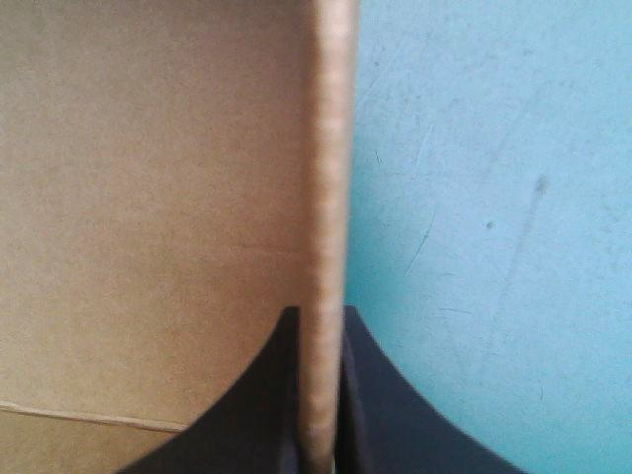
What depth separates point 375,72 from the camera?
0.971 ft

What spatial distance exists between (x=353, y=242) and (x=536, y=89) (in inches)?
5.53

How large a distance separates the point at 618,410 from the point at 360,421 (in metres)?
0.29

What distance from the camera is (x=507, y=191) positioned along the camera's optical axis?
292mm

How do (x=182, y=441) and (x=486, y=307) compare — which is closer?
(x=182, y=441)

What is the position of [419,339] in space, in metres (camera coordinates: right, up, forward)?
(0.064, -0.076, 0.298)

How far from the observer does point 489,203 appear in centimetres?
29.3

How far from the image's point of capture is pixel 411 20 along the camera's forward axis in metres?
0.29

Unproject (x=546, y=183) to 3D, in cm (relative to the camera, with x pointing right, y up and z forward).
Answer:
(13.7, 1.8, 29.0)

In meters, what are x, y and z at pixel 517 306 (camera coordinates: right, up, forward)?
(0.121, -0.055, 0.293)

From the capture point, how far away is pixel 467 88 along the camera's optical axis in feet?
0.96

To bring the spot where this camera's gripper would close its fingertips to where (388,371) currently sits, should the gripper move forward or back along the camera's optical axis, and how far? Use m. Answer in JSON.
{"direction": "back", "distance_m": 0.035}

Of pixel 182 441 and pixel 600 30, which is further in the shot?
pixel 600 30

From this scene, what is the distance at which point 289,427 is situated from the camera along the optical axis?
0.07 meters

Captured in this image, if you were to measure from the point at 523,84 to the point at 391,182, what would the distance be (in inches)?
3.75

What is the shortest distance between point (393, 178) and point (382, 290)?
6.9 centimetres

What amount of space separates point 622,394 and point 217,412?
29.8cm

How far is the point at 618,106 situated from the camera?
0.28 meters

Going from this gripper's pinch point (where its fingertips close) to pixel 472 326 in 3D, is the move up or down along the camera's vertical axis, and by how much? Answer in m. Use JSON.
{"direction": "down", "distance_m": 0.036}

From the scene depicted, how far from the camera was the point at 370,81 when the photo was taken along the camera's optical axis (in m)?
0.30

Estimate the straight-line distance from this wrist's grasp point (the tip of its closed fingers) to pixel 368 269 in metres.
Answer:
0.18

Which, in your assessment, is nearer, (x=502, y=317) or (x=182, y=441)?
(x=182, y=441)

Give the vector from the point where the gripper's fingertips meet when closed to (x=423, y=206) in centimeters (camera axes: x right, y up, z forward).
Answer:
(6.5, 3.6, 17.4)

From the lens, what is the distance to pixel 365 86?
297 millimetres
